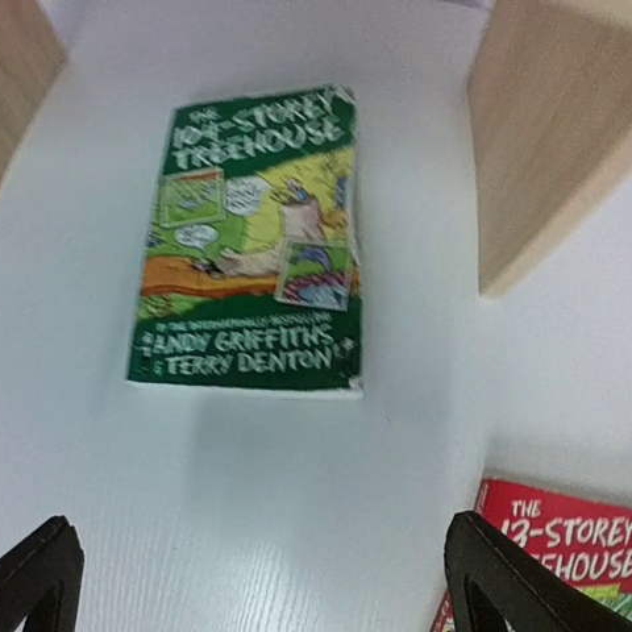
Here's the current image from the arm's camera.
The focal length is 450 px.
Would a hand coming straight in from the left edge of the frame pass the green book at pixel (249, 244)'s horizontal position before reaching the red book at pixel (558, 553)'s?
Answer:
Yes
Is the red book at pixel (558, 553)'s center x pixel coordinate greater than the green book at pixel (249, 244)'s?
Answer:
Yes
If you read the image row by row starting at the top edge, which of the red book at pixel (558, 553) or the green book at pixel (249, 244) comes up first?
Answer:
The green book
